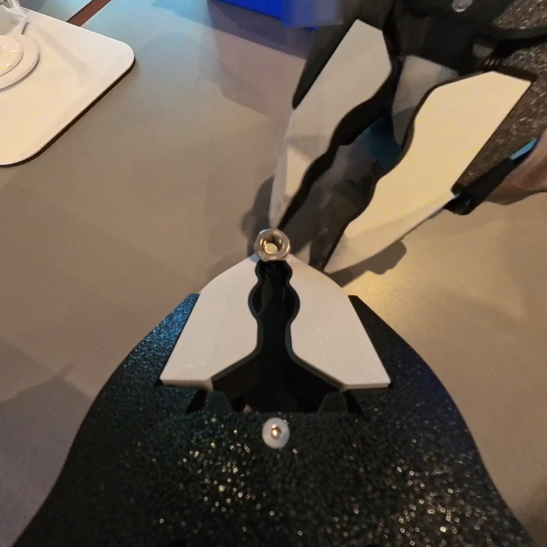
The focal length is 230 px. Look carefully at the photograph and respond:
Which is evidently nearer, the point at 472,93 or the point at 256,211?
the point at 472,93

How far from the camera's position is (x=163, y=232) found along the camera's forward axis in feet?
0.539

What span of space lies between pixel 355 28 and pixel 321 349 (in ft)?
0.428

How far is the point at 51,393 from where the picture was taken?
0.130 m

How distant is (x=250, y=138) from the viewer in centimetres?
19.4

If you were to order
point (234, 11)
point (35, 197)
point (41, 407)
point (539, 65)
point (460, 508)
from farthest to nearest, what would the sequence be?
point (234, 11), point (35, 197), point (41, 407), point (539, 65), point (460, 508)

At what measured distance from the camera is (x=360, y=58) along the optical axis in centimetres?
9.6

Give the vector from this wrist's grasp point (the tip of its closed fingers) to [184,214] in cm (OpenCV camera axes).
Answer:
(-6.6, -3.4, 2.5)

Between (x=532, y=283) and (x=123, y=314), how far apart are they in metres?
0.266

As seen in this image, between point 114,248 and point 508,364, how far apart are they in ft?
0.854

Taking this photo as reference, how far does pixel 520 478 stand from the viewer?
0.384ft

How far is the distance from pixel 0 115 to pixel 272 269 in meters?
0.273

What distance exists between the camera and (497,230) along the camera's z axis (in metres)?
0.164

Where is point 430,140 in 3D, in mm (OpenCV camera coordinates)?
(59, -50, 87)

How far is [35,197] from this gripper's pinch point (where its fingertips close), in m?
0.189

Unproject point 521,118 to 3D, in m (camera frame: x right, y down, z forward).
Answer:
(0.084, -0.053, 0.078)

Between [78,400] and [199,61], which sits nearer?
[78,400]

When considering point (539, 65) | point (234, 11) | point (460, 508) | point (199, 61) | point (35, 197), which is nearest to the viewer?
point (460, 508)

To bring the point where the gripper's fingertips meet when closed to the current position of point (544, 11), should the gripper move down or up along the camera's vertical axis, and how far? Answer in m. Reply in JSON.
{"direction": "up", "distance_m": 0.075}

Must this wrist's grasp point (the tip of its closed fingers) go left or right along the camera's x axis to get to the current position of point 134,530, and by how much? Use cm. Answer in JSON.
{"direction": "left", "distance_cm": 2.3}

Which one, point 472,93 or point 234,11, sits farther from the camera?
point 234,11

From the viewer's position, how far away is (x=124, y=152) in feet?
0.617

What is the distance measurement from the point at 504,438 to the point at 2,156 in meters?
0.388

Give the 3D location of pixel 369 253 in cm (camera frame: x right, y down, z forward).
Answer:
(4.3, -0.9, 10.2)

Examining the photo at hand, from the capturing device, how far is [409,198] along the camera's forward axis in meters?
0.090

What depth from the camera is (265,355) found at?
5.39 inches

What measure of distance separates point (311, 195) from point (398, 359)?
136mm
